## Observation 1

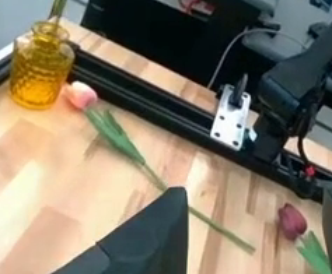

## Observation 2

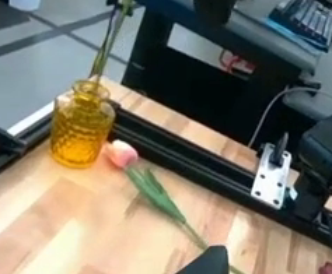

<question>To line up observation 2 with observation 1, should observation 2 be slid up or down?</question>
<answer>up</answer>
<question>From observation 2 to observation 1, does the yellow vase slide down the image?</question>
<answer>no</answer>
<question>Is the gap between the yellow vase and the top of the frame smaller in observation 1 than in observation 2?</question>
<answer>yes</answer>
